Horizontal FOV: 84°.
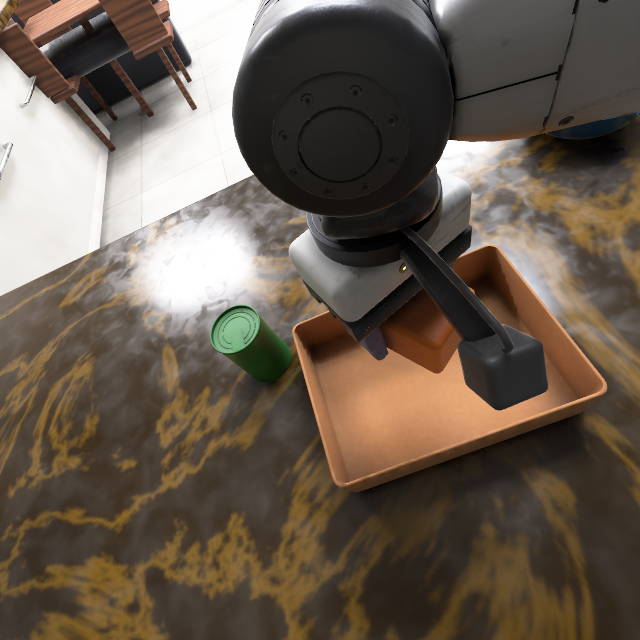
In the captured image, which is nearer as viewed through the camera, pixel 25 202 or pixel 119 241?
pixel 119 241

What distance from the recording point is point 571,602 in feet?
0.871

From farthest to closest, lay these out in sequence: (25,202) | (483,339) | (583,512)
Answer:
(25,202)
(583,512)
(483,339)

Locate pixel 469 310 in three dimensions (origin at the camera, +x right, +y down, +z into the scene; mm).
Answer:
(63, -4, 150)

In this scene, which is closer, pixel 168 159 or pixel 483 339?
pixel 483 339

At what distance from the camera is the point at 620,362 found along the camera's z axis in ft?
1.086

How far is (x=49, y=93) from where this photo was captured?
7.526 feet

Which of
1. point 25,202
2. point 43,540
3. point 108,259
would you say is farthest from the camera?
point 25,202

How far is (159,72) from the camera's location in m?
3.115

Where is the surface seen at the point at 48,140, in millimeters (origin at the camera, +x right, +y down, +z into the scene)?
(-1638, -1083, 2140)

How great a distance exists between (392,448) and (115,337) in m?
0.445

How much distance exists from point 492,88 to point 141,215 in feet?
8.241

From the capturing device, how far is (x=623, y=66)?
10.1 centimetres

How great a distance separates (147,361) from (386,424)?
0.347m

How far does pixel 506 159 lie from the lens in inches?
19.17

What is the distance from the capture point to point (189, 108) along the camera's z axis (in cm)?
276.6

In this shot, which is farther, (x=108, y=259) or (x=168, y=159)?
(x=168, y=159)

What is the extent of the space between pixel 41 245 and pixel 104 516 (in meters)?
1.852

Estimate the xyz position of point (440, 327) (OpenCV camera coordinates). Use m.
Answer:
(0.075, 0.005, 0.219)

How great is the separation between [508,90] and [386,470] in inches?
10.46

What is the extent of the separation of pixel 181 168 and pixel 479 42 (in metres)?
2.646

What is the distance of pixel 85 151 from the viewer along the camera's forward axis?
2.483 m

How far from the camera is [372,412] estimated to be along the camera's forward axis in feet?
1.222
